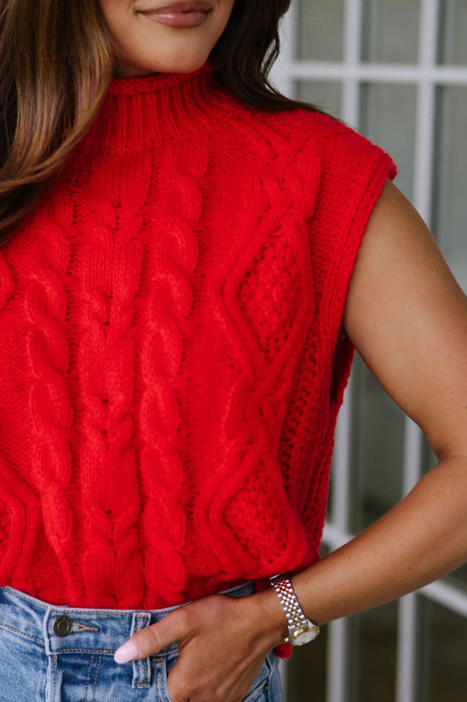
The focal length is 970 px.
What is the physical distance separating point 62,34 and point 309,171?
338 millimetres

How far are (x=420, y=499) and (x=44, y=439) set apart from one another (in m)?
0.44

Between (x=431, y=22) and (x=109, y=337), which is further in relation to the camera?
(x=431, y=22)

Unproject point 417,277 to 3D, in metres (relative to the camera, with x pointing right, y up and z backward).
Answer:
(0.20, 0.08, -1.07)

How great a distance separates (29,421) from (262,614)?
356 mm

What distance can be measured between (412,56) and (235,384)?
3.31ft

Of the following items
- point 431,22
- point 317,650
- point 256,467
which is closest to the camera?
point 256,467

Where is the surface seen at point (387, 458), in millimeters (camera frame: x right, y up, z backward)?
(320, -225, -2033)

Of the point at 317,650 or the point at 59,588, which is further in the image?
the point at 317,650

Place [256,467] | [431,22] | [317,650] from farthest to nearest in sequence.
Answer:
1. [317,650]
2. [431,22]
3. [256,467]

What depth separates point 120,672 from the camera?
1.11m

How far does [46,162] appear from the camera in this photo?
45.5 inches

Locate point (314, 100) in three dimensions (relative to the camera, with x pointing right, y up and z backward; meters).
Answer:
(0.18, 0.56, -2.18)

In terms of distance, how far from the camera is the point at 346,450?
2131 mm

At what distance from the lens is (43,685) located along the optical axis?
1109mm

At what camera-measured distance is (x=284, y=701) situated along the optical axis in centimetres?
250

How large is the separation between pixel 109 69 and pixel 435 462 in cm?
104

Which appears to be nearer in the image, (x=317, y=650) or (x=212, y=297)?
(x=212, y=297)

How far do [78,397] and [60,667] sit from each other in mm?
312

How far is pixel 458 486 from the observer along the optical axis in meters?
1.09

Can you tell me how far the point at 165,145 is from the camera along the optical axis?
4.00ft

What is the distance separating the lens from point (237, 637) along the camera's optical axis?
1129 mm

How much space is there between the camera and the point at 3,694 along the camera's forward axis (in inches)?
44.6
